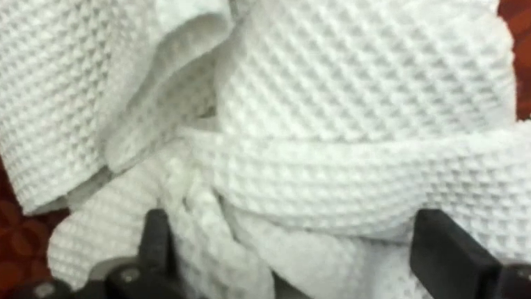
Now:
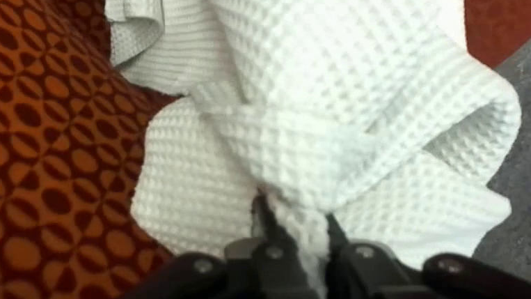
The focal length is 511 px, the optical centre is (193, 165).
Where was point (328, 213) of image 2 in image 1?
moved
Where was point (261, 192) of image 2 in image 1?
moved
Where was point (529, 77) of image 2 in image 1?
out of view
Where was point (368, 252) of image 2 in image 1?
on the gripper
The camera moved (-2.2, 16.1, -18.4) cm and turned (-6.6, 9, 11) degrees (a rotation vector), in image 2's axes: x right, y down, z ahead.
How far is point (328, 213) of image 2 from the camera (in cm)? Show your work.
Match in image 1: it moved, so can't triangulate
Depth ~ 14.4 cm
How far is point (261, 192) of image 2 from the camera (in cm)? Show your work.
Match in image 1: it moved, so can't triangulate
Depth ~ 15.8 cm
